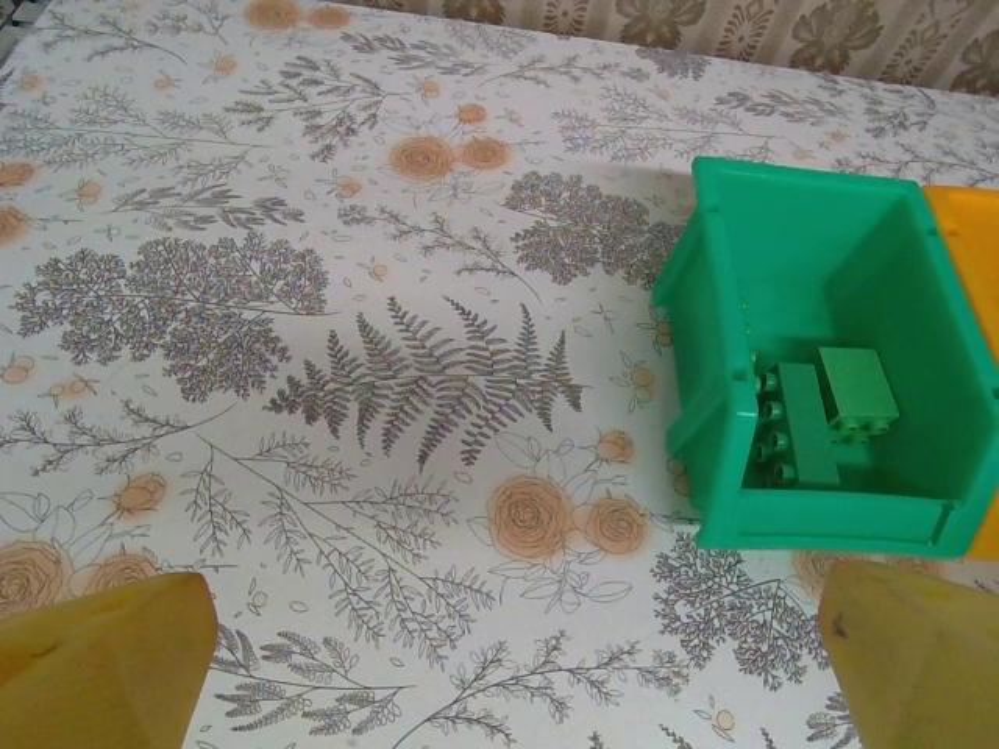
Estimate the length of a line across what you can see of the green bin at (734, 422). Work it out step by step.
Physical span ≈ 18.2 cm
Opposite edges: (825, 173), (825, 550)
Span in the image = 550 − 173 = 377 px
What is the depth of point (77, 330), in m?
0.31
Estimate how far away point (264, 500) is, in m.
0.28
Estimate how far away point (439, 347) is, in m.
0.32
